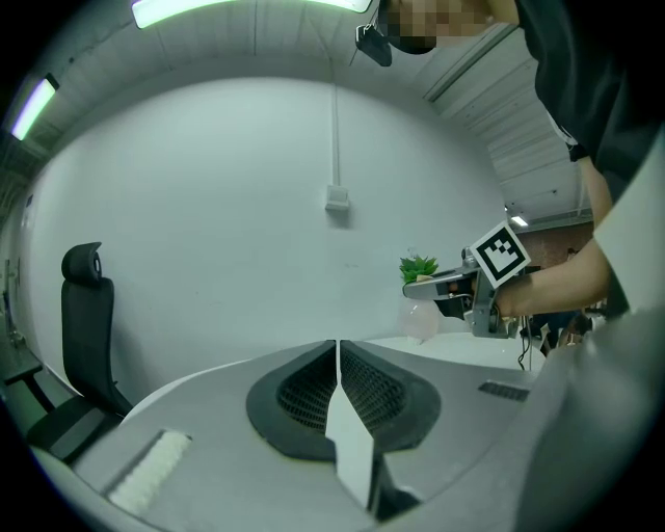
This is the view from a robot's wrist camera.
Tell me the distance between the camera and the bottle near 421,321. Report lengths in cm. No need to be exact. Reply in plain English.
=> Maybe 24 centimeters.
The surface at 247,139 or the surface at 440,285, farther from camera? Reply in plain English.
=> I'd go with the surface at 247,139.
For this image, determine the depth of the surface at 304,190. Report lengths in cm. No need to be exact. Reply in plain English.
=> Close to 58 centimeters.
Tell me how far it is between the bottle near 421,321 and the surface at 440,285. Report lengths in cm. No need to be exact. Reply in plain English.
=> It comes to 7 centimeters.
